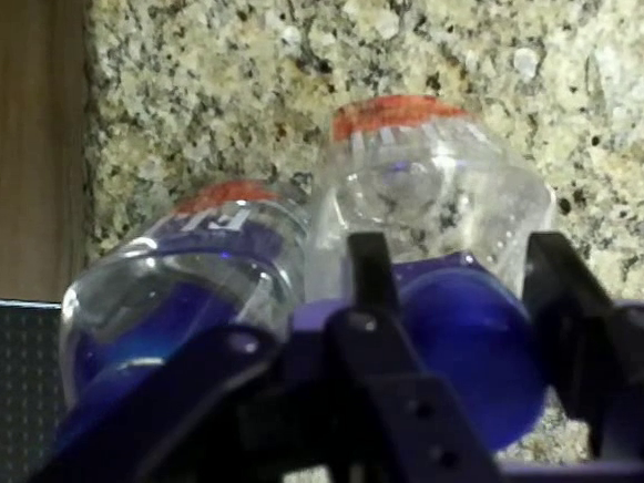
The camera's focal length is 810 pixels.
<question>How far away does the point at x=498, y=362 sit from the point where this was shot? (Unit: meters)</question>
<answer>The depth is 0.147 m.</answer>
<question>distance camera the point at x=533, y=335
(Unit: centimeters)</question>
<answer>15.2 cm, roughly.</answer>
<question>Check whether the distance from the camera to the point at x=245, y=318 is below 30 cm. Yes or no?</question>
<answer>Yes.</answer>
